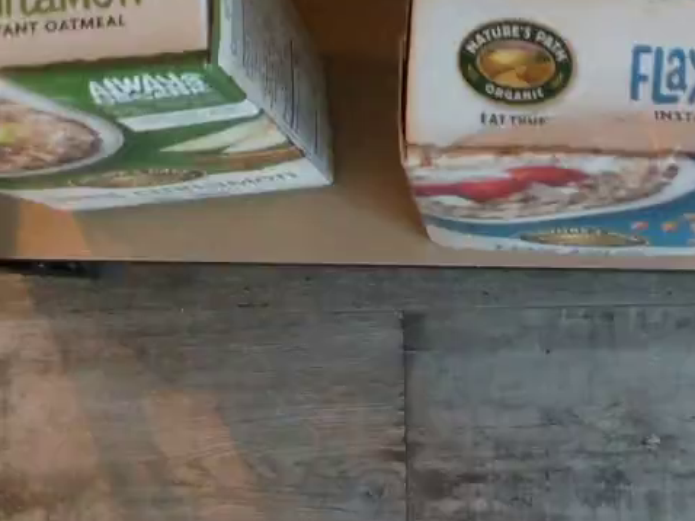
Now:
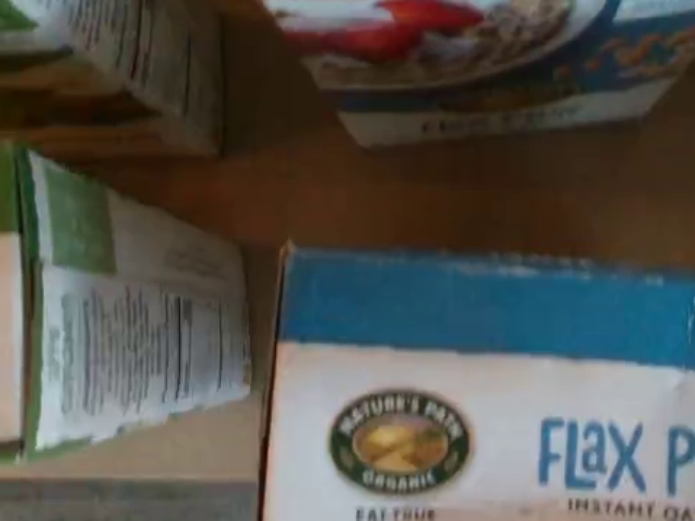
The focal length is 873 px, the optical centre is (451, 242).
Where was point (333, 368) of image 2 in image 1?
[460, 0]
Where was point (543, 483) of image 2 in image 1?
[634, 98]
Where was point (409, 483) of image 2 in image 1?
[523, 96]
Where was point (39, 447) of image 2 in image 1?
[219, 65]
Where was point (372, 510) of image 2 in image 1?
[494, 115]
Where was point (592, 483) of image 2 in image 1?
[675, 99]
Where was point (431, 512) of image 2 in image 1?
[541, 119]
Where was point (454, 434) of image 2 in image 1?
[560, 58]
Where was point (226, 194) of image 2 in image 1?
[307, 10]
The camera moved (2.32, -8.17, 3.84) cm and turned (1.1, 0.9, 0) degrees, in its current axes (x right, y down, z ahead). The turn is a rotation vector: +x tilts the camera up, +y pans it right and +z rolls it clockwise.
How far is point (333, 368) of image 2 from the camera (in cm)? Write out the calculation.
Match in image 1: (460, 0)
Lens distortion: small
With the camera's turn undone = (460, 0) rotated by (-1.1, -0.9, 0) degrees = (446, 18)
Shift in y = 18 − 368 = -350 px
Pixels from centre = 18 − 242 = -224 px
Depth = (focal length × move down − pixels from centre × move ahead) ÷ shift = (873 × (-8.17) − (-224) × 3.84) ÷ (-350) = (-7132.41 − (-860.16)) ÷ (-350) = -6272.25 ÷ (-350) = 17.9 cm
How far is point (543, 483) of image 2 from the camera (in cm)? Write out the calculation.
Match in image 1: (634, 98)
Lens distortion: small
With the camera's turn undone = (634, 98) rotated by (-1.1, -0.9, 0) degrees = (619, 116)
Shift in y = 116 − 483 = -367 px
Pixels from centre = 116 − 242 = -126 px
Depth = (focal length × move down − pixels from centre × move ahead) ÷ shift = (873 × (-8.17) − (-126) × 3.84) ÷ (-367) = (-7132.41 − (-483.84)) ÷ (-367) = -6648.57 ÷ (-367) = 18.1 cm
